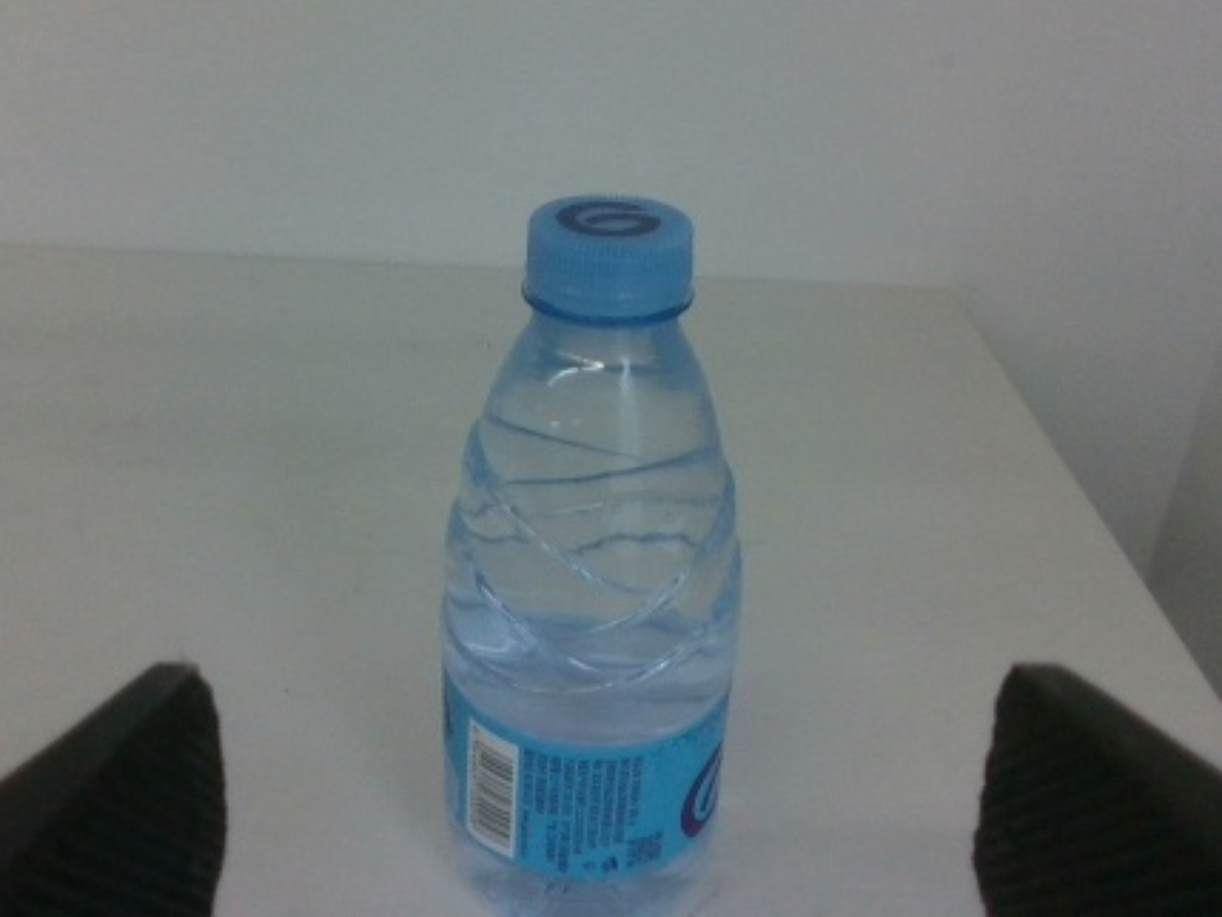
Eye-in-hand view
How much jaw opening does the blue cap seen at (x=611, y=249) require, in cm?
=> 2.9
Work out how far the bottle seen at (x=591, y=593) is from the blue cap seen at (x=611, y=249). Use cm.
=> 6.6
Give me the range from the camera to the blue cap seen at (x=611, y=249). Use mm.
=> 229
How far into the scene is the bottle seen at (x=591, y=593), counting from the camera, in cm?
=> 24.5
